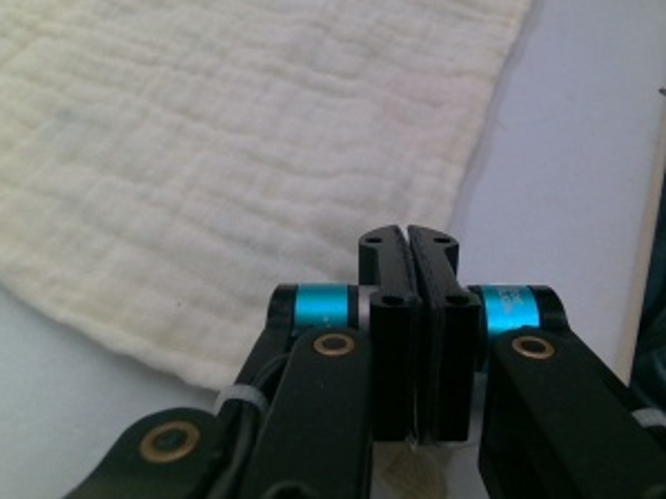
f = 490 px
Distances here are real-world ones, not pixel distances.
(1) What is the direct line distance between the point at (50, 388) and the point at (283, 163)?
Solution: 7.7 centimeters
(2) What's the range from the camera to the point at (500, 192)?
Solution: 13.3 centimeters
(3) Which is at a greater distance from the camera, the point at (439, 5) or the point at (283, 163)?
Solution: The point at (439, 5)
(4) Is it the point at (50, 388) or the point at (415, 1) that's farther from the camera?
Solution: The point at (415, 1)
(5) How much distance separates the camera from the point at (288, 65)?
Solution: 15.2 centimeters
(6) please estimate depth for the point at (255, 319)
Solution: 11.4 centimeters
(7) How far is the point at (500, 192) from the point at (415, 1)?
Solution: 8.2 centimeters
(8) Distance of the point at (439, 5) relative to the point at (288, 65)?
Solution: 6.2 centimeters
